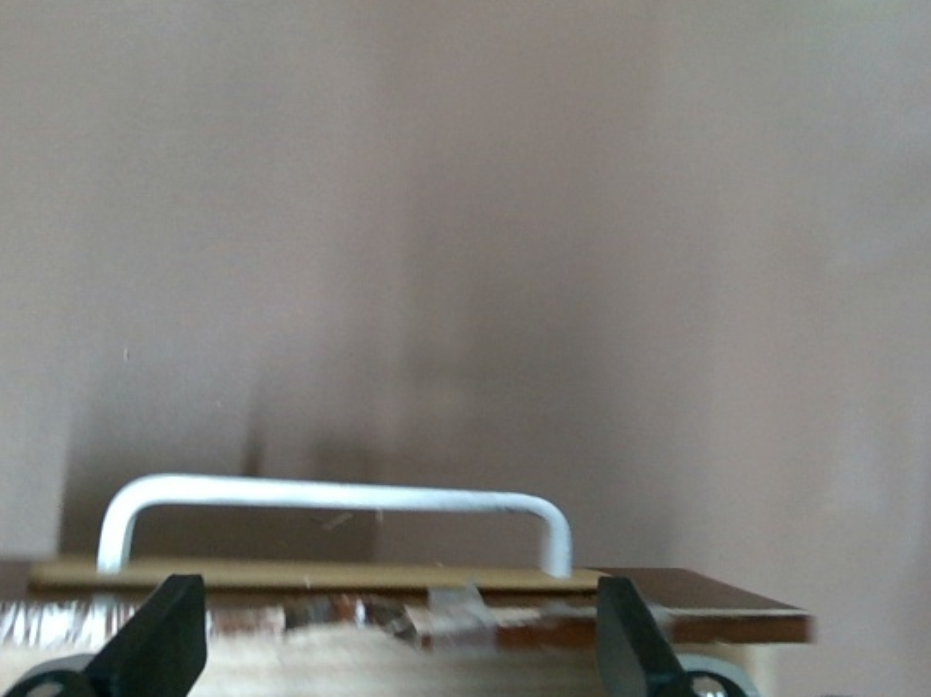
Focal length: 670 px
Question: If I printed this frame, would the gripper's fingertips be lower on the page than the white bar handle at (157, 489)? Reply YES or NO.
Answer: YES

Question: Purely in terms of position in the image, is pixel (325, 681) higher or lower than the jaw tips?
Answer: lower

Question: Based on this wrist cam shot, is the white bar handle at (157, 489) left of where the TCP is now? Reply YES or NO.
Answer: YES

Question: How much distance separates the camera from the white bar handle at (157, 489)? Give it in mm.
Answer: about 249 millimeters

